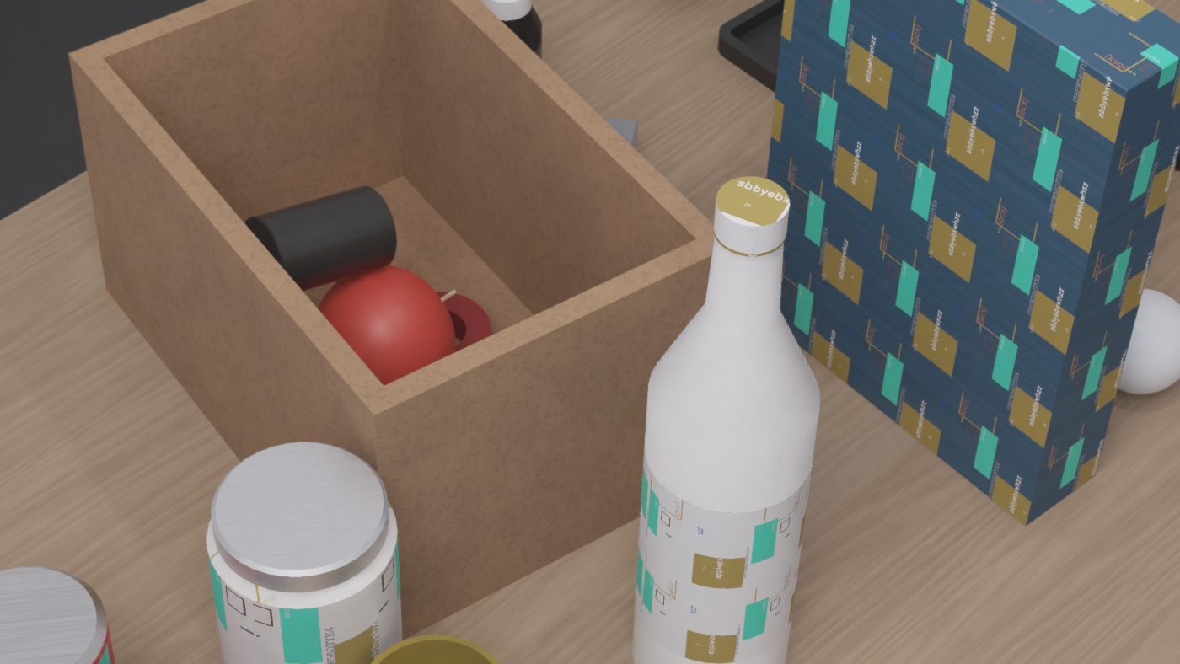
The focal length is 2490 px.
[request] please estimate depth for the cylinder at (329, 236)
Answer in a sentence.
[reply] Measured from the camera, the cylinder at (329, 236) is 4.1 ft away.
[request] Is the point at (21, 371) nearer to the camera than the jar at (304, 559), or the other way round? Answer in a sentence.
[reply] Measured from the camera, the closer of the jar at (304, 559) and the point at (21, 371) is the jar at (304, 559).
[request] So how far away from us is the bottle at (727, 456) in this picture? Answer in a sentence.
[reply] The bottle at (727, 456) lies at roughly 3.5 ft from the camera.
[request] How long would a straight line from the cylinder at (329, 236) to the bottle at (727, 456) be? Answer in a sentence.
[reply] Measured in 3D, the distance from the cylinder at (329, 236) to the bottle at (727, 456) is 0.9 ft.
[request] Compute the depth of the point at (1110, 338) in camera coordinates. Answer in a sentence.
[reply] The camera is separated from the point at (1110, 338) by 4.0 ft.
